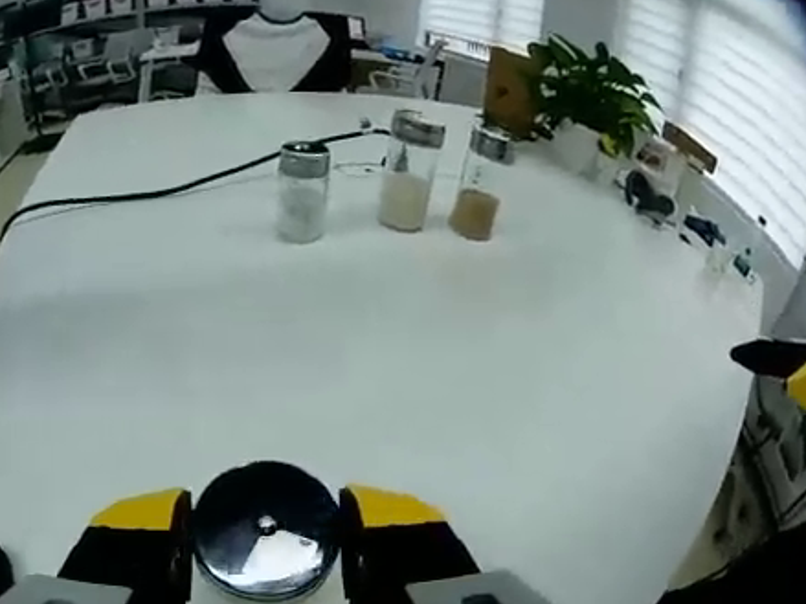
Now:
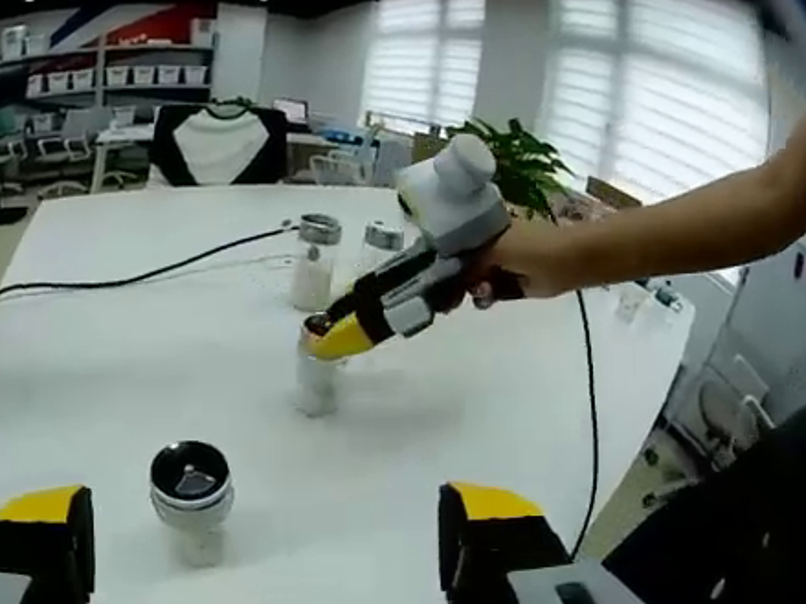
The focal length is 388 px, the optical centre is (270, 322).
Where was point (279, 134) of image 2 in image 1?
[342, 39]
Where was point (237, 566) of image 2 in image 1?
hidden
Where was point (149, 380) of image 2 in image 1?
[196, 309]
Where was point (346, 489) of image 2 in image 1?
[449, 465]
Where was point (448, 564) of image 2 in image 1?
on the gripper
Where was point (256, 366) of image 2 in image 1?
[333, 291]
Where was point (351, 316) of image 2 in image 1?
moved
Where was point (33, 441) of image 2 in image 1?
[46, 393]
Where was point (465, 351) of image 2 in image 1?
[568, 290]
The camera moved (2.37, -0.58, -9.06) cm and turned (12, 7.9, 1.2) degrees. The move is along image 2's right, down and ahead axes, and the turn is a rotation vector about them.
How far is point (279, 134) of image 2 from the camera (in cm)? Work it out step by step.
Match in image 1: (342, 39)
Lens distortion: too large to triangulate
Depth by eye ≈ 120.6 cm
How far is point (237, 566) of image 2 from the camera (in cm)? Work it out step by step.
Match in image 1: hidden, so can't triangulate
Depth by eye ≈ 22.9 cm
